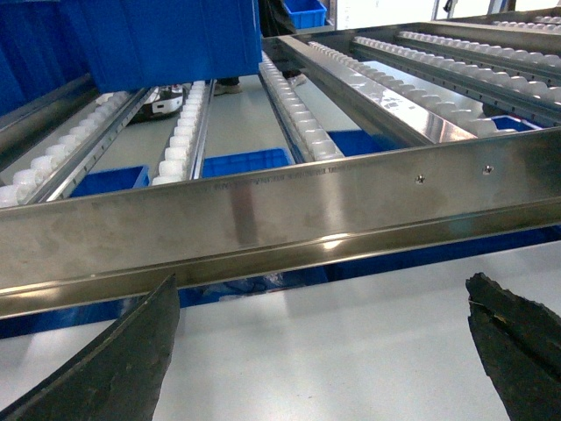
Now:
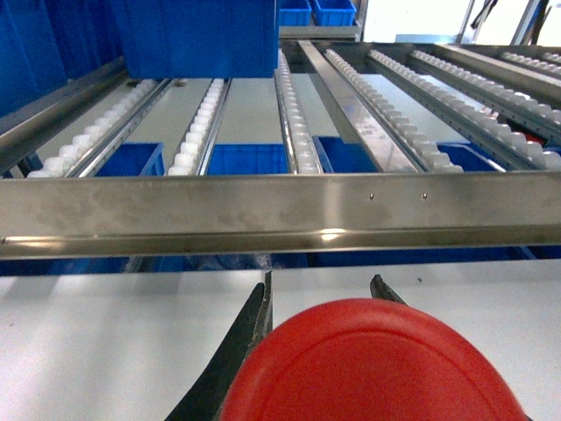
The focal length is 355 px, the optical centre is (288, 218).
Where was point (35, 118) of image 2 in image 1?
out of view
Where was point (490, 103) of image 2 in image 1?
[501, 68]
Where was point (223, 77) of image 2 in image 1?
[204, 79]
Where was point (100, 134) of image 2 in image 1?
[66, 153]
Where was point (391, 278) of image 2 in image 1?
[441, 278]
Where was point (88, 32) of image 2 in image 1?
[46, 47]
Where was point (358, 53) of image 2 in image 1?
[342, 43]
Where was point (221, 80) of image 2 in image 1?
[202, 82]
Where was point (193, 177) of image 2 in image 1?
[185, 183]
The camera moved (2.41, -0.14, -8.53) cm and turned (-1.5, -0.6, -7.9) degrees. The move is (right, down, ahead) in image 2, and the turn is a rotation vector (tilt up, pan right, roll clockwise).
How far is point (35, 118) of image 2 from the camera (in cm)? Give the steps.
Same point in image 1: out of view, so can't triangulate
Estimated depth ≈ 48.7 cm
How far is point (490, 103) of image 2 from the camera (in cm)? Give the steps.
Same point in image 1: (501, 68)
Lens distortion: small
Without the rotation = (501, 68) rotated by (1.5, 0.6, 7.9) degrees = (528, 88)
Shift in x = 528 - 490 = 38 px
Pixels from centre = 528 - 288 = 240 px
Depth = (focal length × move right - pixels from centre × move ahead) / shift = (355 × 2.41 - 240 × (-8.53)) / 38 = (855.55 - (-2047.2)) / 38 = 2902.75 / 38 = 76.4 cm
